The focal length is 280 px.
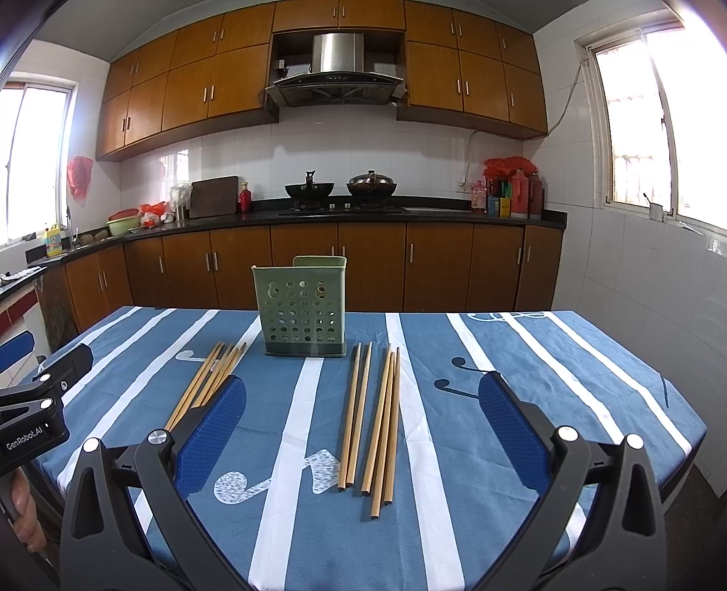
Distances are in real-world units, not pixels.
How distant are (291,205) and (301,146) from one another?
46.4 cm

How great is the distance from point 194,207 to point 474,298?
218.2 centimetres

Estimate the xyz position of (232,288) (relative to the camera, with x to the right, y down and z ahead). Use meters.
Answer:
(-0.800, -0.042, 1.583)

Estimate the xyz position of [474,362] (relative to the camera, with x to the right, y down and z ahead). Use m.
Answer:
(0.176, 0.106, 0.413)

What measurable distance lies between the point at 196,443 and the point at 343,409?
270mm

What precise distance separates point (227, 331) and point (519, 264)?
1764 millimetres

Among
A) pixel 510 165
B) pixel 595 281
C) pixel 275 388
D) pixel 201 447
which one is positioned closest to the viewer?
pixel 201 447

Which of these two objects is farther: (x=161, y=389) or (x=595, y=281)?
(x=595, y=281)

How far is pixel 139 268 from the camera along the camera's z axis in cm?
148.0

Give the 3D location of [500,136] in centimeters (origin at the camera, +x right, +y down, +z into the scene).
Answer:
(115.5, -134.3, 188.8)

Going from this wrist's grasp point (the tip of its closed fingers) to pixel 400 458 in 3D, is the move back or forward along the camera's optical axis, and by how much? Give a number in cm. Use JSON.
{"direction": "forward", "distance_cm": 11.8}

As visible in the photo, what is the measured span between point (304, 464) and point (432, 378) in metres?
0.217

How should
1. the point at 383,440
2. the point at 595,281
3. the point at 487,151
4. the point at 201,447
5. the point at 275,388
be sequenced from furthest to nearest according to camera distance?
the point at 487,151
the point at 595,281
the point at 275,388
the point at 383,440
the point at 201,447

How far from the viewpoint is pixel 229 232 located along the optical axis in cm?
147.2

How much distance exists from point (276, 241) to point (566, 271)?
76.03 inches

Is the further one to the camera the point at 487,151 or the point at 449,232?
the point at 487,151

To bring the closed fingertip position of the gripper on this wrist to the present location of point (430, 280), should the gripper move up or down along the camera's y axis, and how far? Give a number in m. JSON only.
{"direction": "up", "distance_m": 0.125}

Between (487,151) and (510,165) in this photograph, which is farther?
(487,151)

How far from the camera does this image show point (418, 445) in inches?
10.34

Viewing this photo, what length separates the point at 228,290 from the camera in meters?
1.586

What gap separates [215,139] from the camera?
1.762 metres

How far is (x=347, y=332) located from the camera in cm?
50.8

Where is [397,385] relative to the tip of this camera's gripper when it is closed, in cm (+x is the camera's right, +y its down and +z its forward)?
(4.4, 8.3, 23.0)

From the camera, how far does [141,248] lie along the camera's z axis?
4.718 ft

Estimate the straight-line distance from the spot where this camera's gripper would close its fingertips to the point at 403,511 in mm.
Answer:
164

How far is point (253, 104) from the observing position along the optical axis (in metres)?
1.389

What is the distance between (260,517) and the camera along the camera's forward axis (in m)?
0.172
